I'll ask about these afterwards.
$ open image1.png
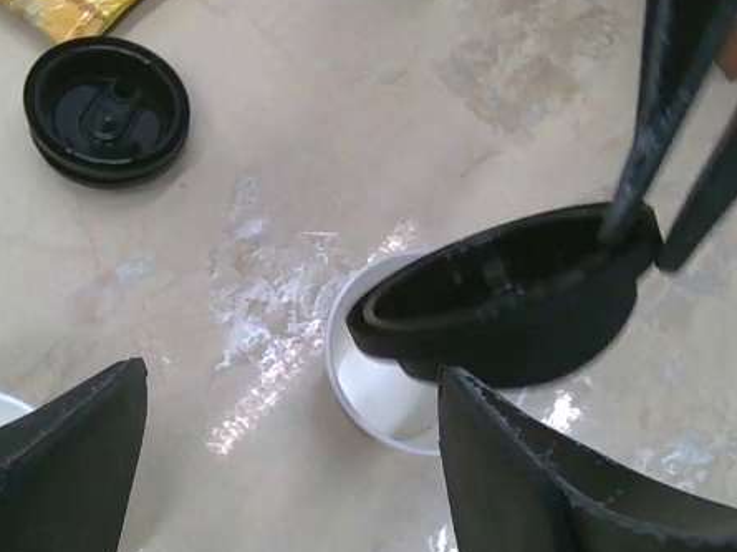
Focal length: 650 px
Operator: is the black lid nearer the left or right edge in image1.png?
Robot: left
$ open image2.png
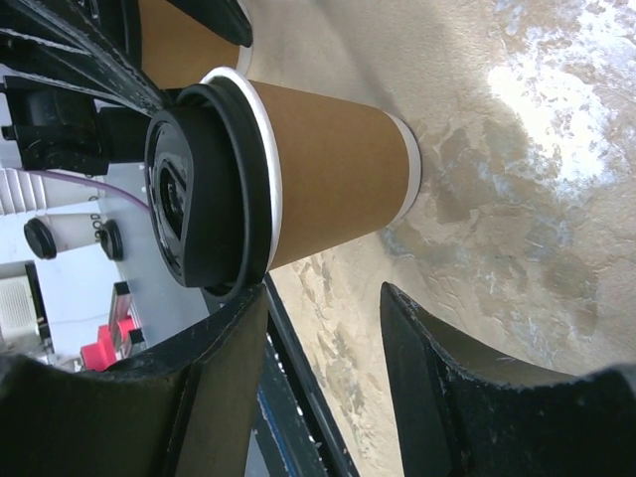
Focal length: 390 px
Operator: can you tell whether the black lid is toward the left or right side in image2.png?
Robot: left
